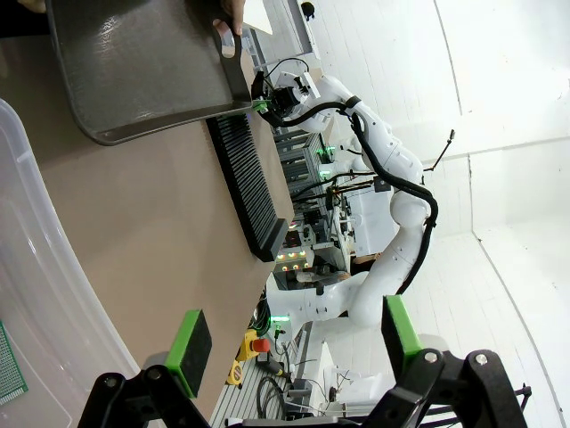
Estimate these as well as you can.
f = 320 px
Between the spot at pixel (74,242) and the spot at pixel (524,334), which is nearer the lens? spot at pixel (74,242)
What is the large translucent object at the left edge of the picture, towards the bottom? A clear plastic bin
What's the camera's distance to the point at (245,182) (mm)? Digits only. 723
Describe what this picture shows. A sideways view from a gripper with green-tipped fingers shows a brown table with a dark tray held by a hand, a black ridged rack-like object and a clear plastic bin, with a white robot arm and workshop equipment beyond.
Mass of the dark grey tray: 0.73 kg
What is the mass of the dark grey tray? 0.73 kg
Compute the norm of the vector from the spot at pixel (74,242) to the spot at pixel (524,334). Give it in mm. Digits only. 3849
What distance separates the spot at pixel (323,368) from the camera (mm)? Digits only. 1305
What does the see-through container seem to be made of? It seems to be made of clear plastic.
